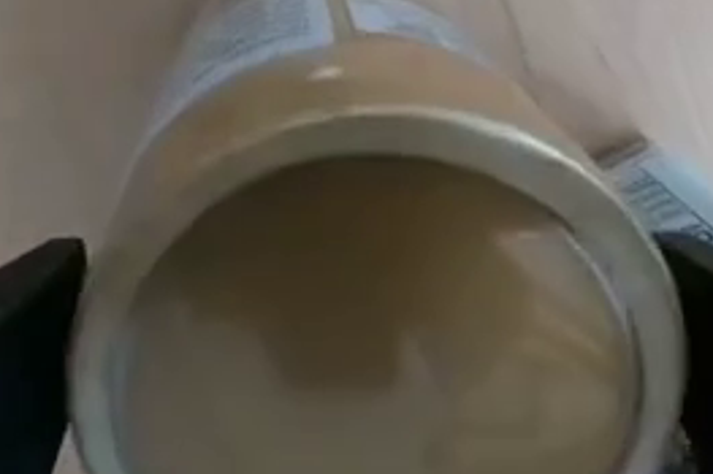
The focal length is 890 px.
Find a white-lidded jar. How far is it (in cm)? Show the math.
Position in the image: (378, 358)
Edge pixels: (118, 212), (661, 458)
Span in pixels = sqrt((661 - 118)**2 + (458 - 212)**2) = 596 px
Real span ~ 5.6 cm
Distance from the camera = focal length * real span / span in pixels = 890 * 5.6 / 596 = 8.4 cm
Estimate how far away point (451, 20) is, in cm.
18.2
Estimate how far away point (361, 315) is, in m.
0.080
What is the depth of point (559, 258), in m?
0.079
